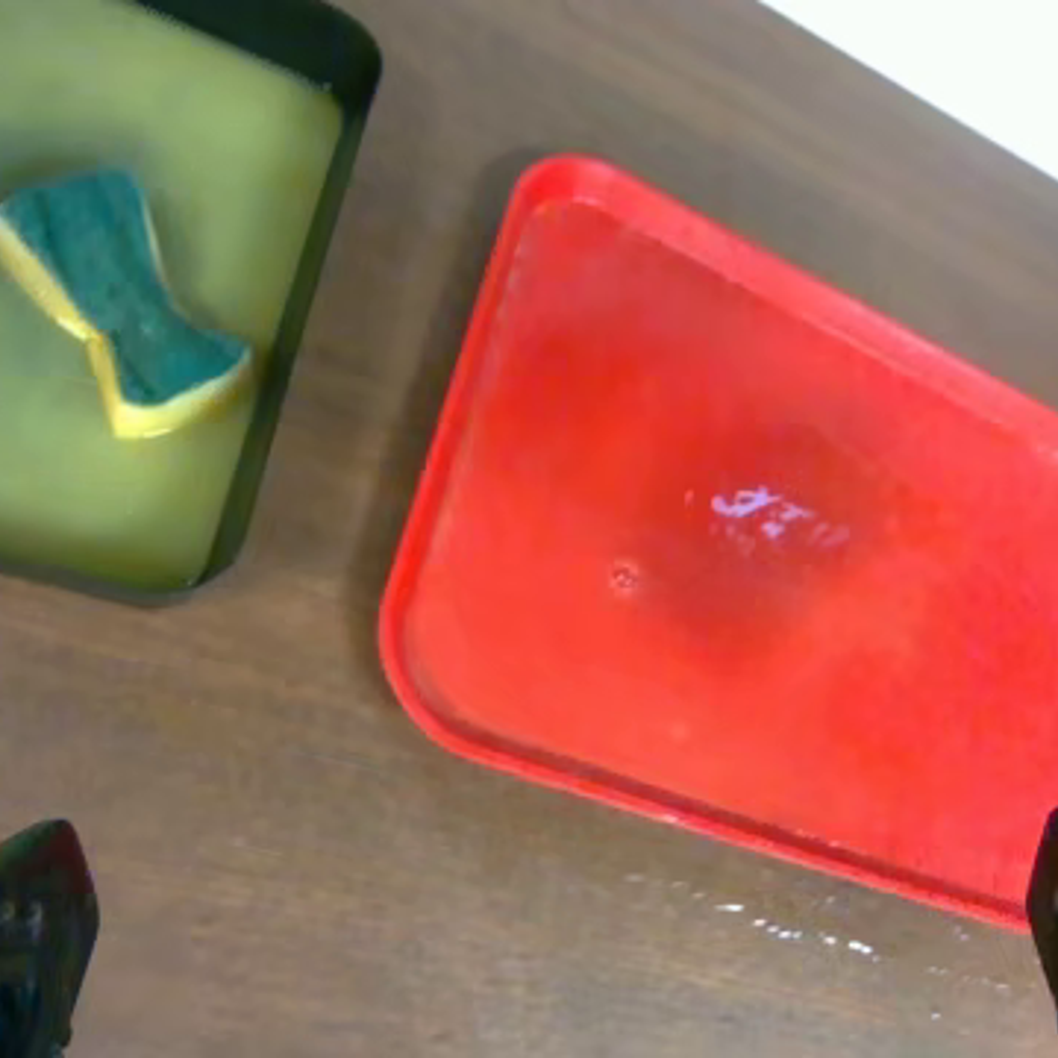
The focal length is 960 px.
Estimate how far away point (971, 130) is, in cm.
68.0
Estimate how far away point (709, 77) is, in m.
0.565
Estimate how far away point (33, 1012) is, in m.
0.085
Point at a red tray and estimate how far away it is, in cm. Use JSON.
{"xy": [765, 606], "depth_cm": 43.8}
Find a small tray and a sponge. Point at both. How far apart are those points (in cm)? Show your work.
Small tray: pixel (92, 512), depth ≈ 32.1 cm
Sponge: pixel (69, 233), depth ≈ 32.8 cm
Gap in the image plane ≈ 9.8 cm
Depth gap = 32.8 - 32.1 = 0.7 cm
Distance = √(gap in the image plane² + depth gap²) = √(9.8² + 0.7²) = 9.8 cm
